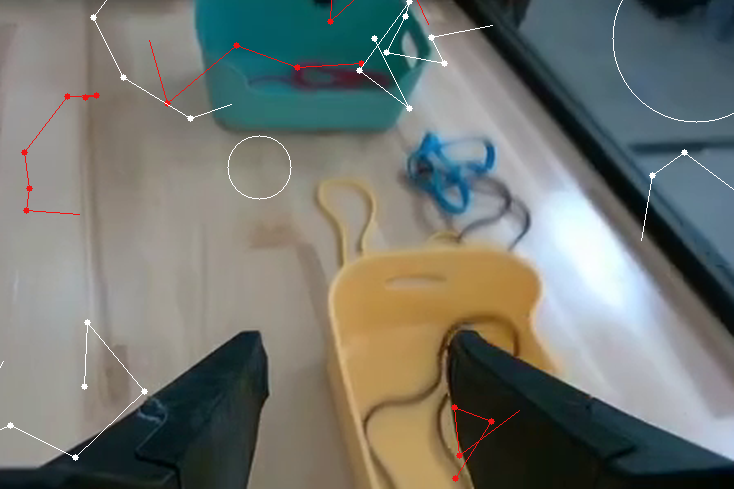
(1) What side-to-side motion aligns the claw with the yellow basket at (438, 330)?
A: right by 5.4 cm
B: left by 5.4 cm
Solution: A: right by 5.4 cm
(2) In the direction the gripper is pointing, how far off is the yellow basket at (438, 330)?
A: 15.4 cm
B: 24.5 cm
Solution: A: 15.4 cm
